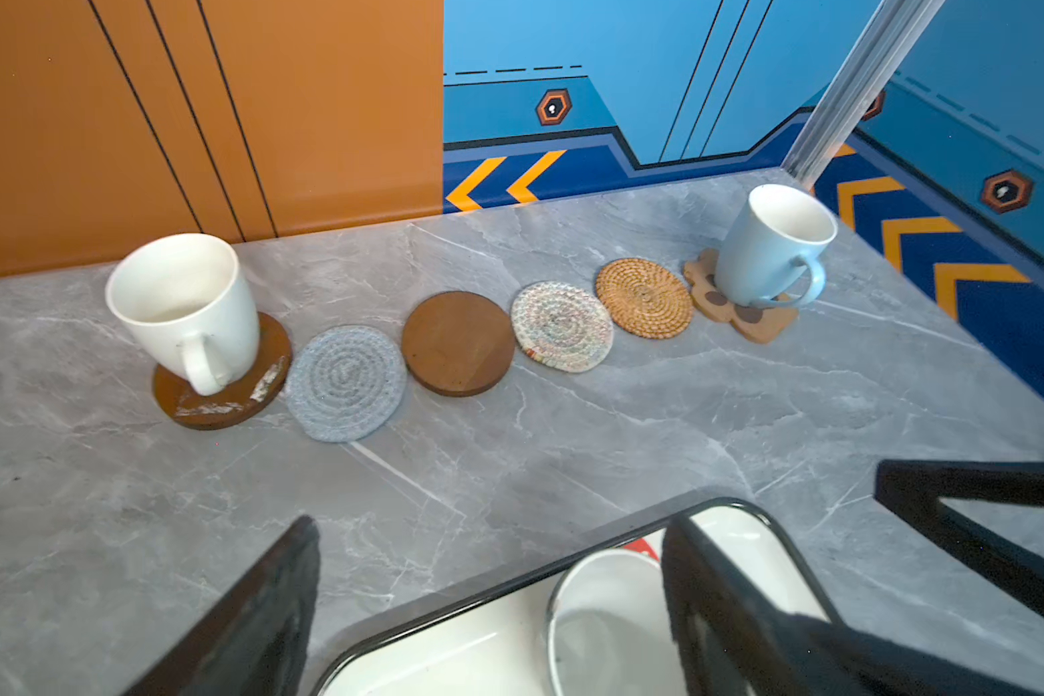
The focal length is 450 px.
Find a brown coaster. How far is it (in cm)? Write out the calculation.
Position in the image: (457, 335)
Endpoints: (403, 330), (512, 357)
Span in the image = √((512 − 403)² + (357 − 330)²) = 112 px
True span ≈ 10.8 cm
Depth = focal length × true span / span in the image = 450 × 10.8 / 112 = 43.4 cm
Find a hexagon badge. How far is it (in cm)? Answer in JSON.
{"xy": [1005, 192], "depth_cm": 52.3}
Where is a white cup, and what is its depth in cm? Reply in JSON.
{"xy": [783, 232], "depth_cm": 45.9}
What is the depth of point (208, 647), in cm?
6.3
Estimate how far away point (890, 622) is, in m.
0.33
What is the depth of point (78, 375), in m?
0.39
